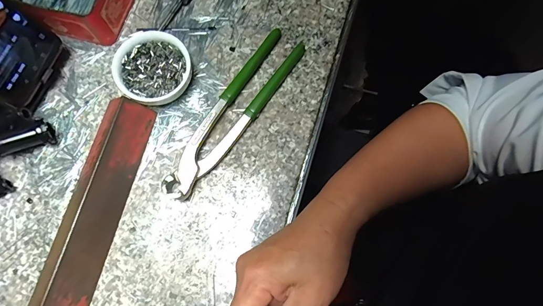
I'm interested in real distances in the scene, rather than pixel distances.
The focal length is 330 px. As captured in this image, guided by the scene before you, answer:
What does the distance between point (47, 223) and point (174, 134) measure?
138 mm

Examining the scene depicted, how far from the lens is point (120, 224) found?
11.67 inches

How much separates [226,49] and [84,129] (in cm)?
16.3

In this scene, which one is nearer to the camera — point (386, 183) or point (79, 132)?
point (386, 183)

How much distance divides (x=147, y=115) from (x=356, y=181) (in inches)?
8.11

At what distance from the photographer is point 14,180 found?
306 millimetres

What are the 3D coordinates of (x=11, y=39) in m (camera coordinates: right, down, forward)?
(-0.228, -0.099, 0.285)

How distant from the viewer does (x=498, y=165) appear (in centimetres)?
27.6

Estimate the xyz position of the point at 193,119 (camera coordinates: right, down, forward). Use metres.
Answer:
(-0.078, -0.033, 0.324)

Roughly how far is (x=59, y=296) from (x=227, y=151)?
0.595 ft

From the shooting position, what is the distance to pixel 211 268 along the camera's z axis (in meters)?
0.29

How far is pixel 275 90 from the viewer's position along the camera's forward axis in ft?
1.09

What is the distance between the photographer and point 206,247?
0.963 ft

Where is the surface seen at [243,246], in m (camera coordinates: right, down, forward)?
(-0.025, 0.084, 0.293)

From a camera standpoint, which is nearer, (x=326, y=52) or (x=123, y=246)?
(x=123, y=246)

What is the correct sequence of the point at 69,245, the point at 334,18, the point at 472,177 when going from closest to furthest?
the point at 69,245 < the point at 472,177 < the point at 334,18

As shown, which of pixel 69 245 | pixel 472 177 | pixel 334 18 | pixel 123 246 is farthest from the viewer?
pixel 334 18

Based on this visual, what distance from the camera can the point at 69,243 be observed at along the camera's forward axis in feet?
0.87

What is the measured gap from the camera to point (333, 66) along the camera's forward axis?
1.176ft

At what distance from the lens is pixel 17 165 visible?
309mm

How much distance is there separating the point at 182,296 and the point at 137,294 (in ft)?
0.13

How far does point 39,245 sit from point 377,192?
299 mm
